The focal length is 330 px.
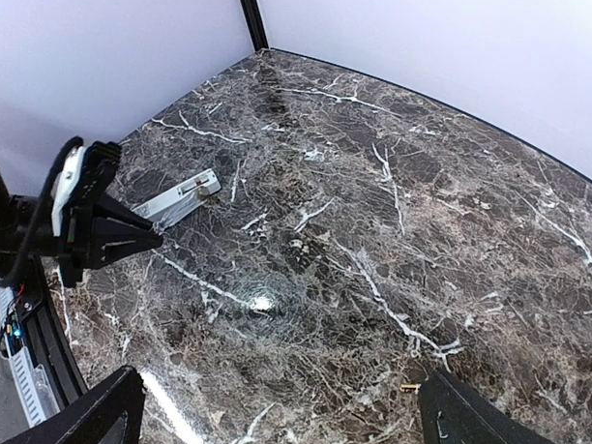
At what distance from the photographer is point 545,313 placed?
11.61 inches

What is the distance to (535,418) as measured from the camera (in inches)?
9.23

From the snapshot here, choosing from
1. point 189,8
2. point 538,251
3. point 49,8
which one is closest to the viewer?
point 538,251

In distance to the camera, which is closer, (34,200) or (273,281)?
(34,200)

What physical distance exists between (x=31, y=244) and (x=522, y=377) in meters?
0.489

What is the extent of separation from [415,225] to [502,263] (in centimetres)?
12.0

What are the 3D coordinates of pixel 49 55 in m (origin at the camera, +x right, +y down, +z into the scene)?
(-0.477, -0.328, 0.466)

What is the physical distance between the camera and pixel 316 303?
35.9cm

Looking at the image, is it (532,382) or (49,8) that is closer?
(532,382)

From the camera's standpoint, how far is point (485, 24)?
15.45 inches

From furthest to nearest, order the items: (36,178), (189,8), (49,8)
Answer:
(189,8) → (36,178) → (49,8)

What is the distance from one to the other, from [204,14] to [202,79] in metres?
0.169

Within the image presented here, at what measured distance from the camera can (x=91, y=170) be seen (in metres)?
0.207

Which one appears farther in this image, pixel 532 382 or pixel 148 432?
pixel 148 432

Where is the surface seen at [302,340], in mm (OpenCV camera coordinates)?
(7, 126, 336)

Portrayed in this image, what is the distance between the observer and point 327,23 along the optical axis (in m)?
0.623

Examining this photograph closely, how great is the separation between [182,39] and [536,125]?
2.470 ft

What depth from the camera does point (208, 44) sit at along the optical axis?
2.372ft

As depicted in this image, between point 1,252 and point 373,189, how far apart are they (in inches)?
17.22

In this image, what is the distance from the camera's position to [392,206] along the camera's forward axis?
419 millimetres

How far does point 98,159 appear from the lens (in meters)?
0.210

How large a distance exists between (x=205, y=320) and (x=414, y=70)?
1.812 ft

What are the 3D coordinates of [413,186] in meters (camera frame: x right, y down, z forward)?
(0.161, -0.049, 0.433)
